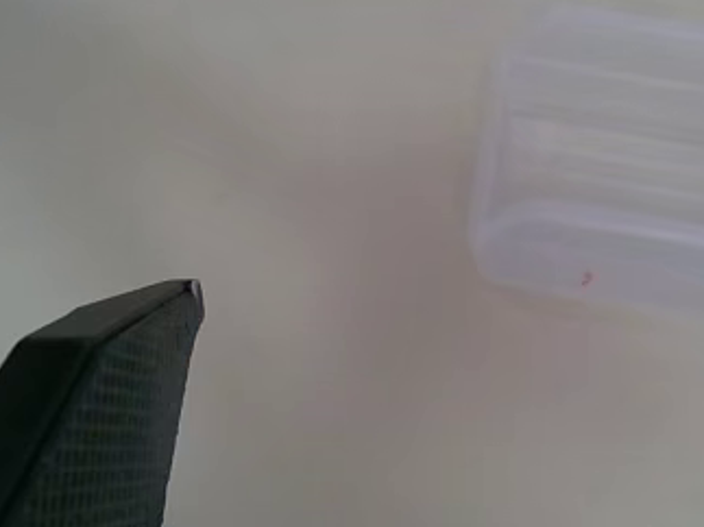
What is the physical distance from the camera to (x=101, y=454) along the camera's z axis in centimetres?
7.6

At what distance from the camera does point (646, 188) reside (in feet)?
1.039

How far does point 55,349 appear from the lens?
0.079m

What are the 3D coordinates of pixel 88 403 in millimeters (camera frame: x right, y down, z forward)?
(-22, 11, 74)

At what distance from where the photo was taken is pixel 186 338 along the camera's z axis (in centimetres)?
10.4

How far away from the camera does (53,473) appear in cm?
6.7

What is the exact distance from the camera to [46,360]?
77 millimetres

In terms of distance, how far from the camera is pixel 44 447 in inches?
2.64

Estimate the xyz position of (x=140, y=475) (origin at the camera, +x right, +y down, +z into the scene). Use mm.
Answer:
(-20, 20, 86)

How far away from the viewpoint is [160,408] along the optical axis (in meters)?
0.093

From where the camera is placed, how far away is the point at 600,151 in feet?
1.079
